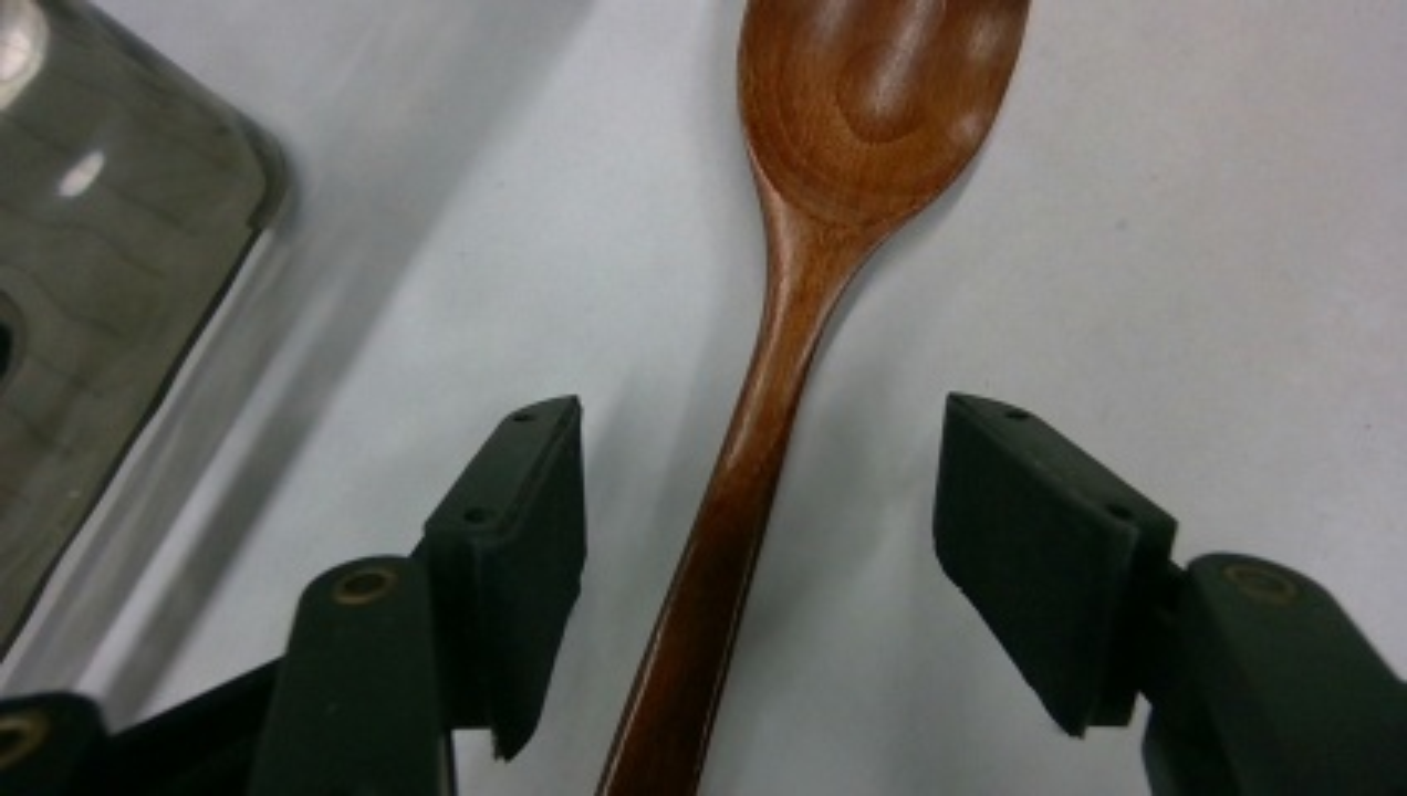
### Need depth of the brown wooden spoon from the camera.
Roughly 10.6 centimeters.

